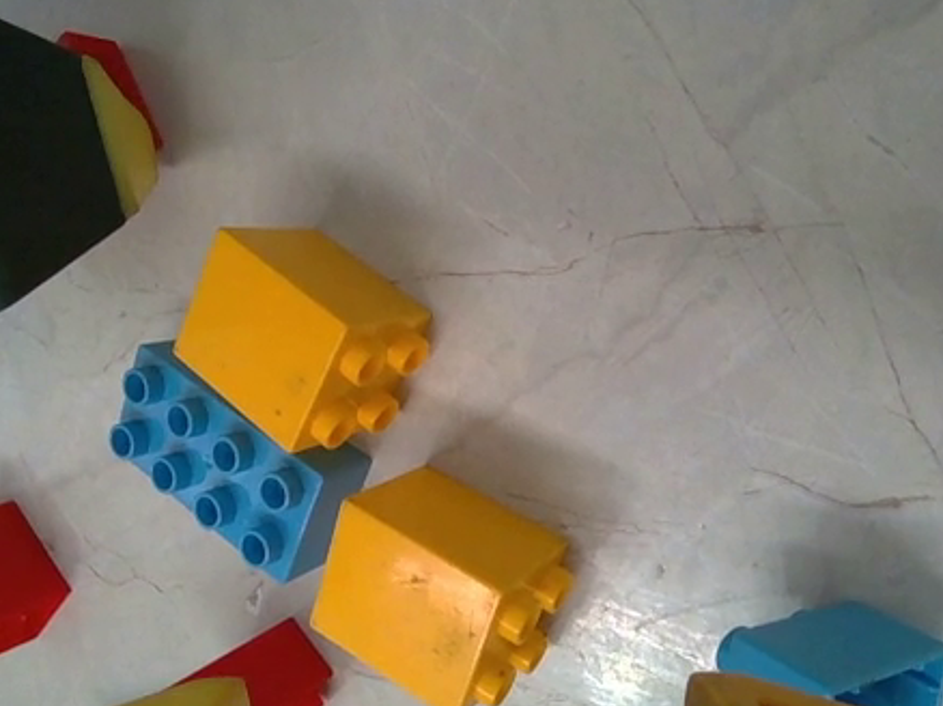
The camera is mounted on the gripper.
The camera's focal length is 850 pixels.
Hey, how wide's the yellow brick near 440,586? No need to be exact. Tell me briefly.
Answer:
About 5 centimeters.
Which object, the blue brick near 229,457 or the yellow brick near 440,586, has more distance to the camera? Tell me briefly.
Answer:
Looks like the blue brick.
